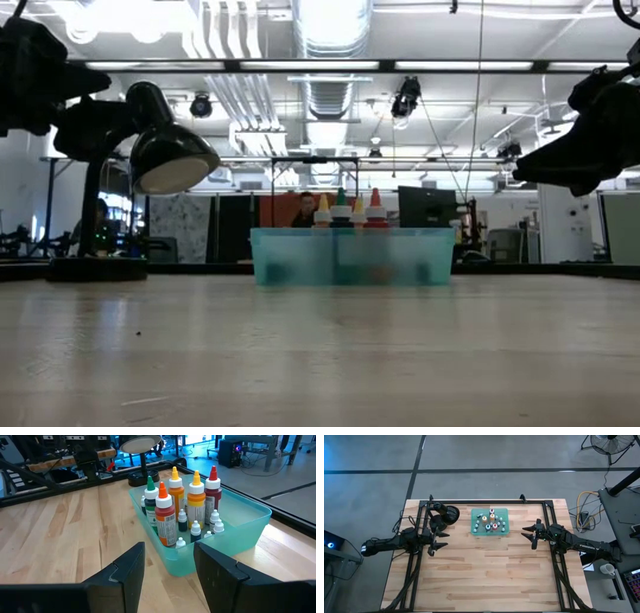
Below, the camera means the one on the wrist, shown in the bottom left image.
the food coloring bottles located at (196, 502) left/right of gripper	right
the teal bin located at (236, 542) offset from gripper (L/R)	0.112 m right
